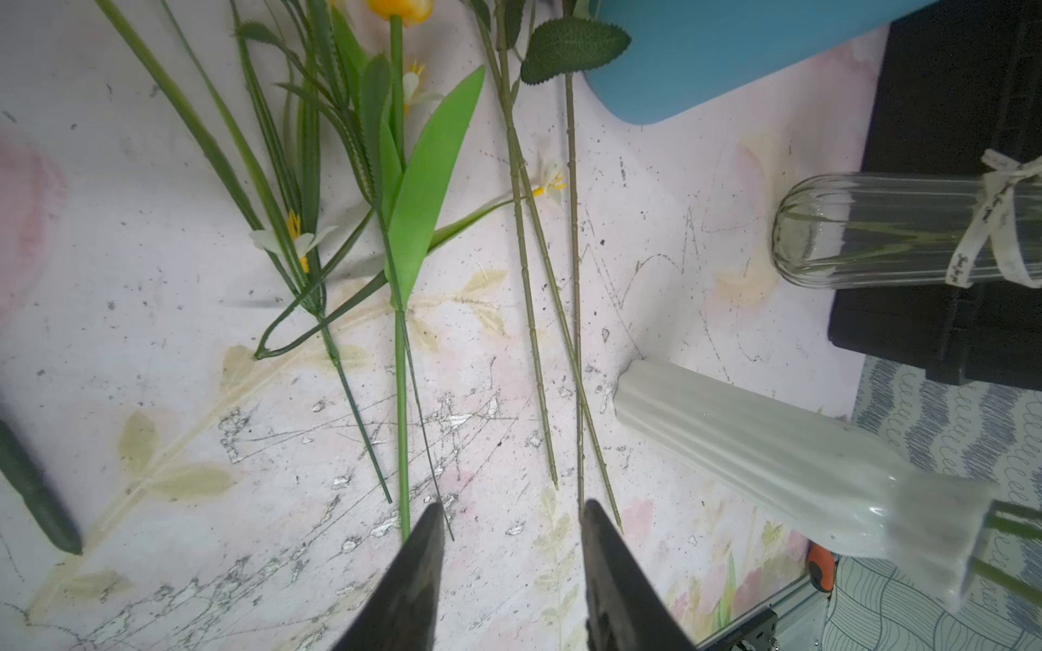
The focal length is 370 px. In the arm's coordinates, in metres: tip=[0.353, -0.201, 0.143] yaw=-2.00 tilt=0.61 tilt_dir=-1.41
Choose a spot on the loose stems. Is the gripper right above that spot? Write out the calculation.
Loose stems: at (529, 294)
Going straight down, the gripper lands at: (404, 389)
Offset right in the picture ≈ 0.080 m
Offset up in the picture ≈ 0.043 m
Picture right, in the arm's axes = (cos(yaw), sin(yaw)) = (cos(-2.00), sin(-2.00)) = (-0.416, -0.909)
Picture up, in the arm's axes = (-sin(yaw), cos(yaw)) = (0.909, -0.416)
Move = offset right × picture right + offset up × picture up = 0.080 × (-0.416, -0.909) + 0.043 × (0.909, -0.416) = (0.006, -0.091) m
Target = tip + move = (0.353, -0.201) + (0.006, -0.091) = (0.359, -0.292) m
Length of the move = √(0.006² + (-0.091)²) = 0.091 m
Lined up (within 0.02 m)? 0.091 ≥ 0.02, so no
